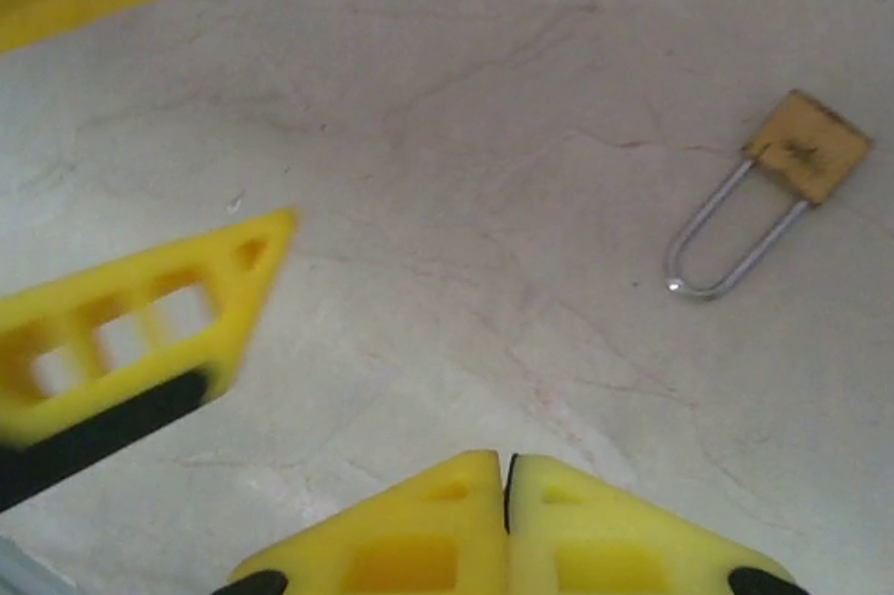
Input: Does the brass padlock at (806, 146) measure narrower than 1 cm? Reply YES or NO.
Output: NO
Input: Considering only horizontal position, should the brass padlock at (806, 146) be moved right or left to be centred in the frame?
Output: left
